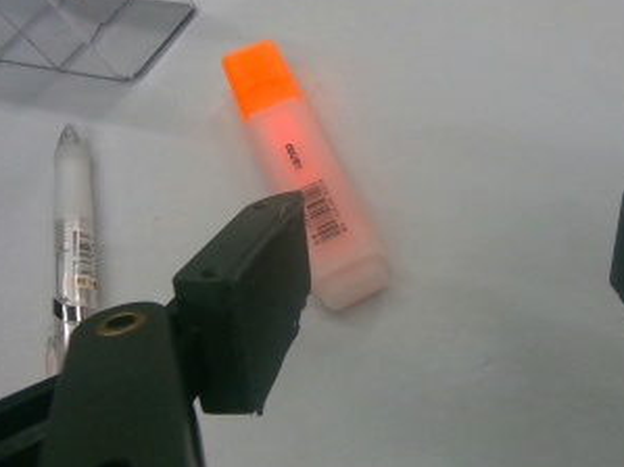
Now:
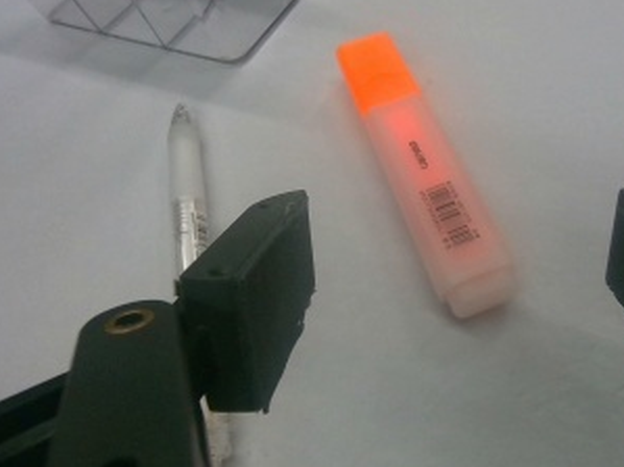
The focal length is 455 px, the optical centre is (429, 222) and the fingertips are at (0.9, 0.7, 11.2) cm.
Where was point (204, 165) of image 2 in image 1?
[94, 183]
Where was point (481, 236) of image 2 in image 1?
[348, 230]
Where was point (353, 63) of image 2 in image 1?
[237, 72]
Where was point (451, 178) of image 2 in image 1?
[325, 176]
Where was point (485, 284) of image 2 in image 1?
[351, 275]
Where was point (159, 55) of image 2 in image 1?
[53, 77]
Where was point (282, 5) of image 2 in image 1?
[177, 20]
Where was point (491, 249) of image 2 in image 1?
[358, 241]
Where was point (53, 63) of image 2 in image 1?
out of view
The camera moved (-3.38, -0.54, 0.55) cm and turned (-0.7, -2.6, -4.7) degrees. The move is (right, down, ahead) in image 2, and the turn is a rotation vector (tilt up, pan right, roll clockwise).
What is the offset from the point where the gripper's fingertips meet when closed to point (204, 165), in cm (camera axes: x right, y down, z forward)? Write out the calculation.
Match in image 1: (94, 183)
Lens distortion: small
Corrected for the turn = (94, 183) rotated by (0.7, 2.6, 4.7) degrees = (129, 153)
Shift in x = 129 - 204 = -75 px
Pixels from centre = 129 - 429 = -300 px
Depth = (focal length * move right - pixels from centre * move ahead) / shift = (455 * (-3.38) - (-300) * 0.55) / (-75) = (-1537.9 - (-165)) / (-75) = -1372.9 / (-75) = 18.3 cm
Right of the camera = (x - centre x) * depth / focal length = (204 - 429) * 18.3 / 455 = -9.0 cm
Down from the camera = (y - centre y) * depth / focal length = (165 - 222) * 18.3 / 455 = -2.3 cm
Offset = (right, down, depth) - fingertips = (-9.0, -2.3, 18.3) - (0.9, 0.7, 11.2) = (-9.9, -3.0, 7.1) cm
Between the fingers? no
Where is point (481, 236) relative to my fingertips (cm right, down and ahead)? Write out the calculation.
Match in image 1: (348, 230)
Lens distortion: small
Corrected for the turn = (348, 230) rotated by (0.7, 2.6, 4.7) degrees = (369, 219)
Shift in x = 369 - 481 = -112 px
Pixels from centre = 369 - 429 = -60 px
Depth = (focal length * move right - pixels from centre * move ahead) / shift = (455 * (-3.38) - (-60) * 0.55) / (-112) = (-1537.9 - (-33)) / (-112) = -1504.9 / (-112) = 13.4 cm
Right of the camera = (x - centre x) * depth / focal length = (481 - 429) * 13.4 / 455 = 1.5 cm
Down from the camera = (y - centre y) * depth / focal length = (236 - 222) * 13.4 / 455 = 0.4 cm
Offset = (right, down, depth) - fingertips = (1.5, 0.4, 13.4) - (0.9, 0.7, 11.2) = (0.6, -0.3, 2.2) cm
Between the fingers? no
